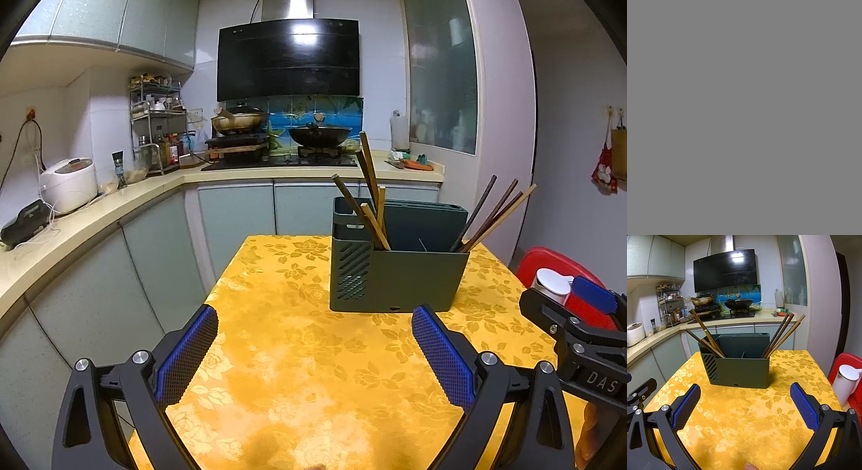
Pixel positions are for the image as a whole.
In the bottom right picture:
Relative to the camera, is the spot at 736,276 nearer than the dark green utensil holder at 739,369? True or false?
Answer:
False.
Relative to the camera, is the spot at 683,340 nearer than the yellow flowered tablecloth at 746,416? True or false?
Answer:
False.
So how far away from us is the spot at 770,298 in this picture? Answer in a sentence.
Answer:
The spot at 770,298 lies at roughly 1.362 m from the camera.
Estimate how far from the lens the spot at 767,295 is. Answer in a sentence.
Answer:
In camera coordinates, the spot at 767,295 has a depth of 1.345 m.
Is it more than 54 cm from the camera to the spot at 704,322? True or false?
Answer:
True.
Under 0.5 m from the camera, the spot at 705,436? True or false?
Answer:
True.
